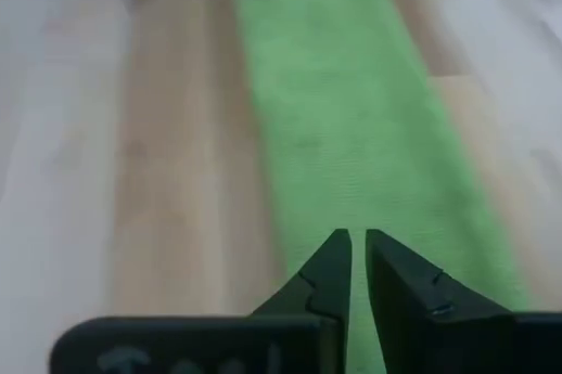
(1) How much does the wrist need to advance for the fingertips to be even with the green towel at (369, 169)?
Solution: about 0.074 metres
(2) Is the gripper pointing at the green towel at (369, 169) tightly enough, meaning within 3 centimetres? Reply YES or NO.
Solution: YES
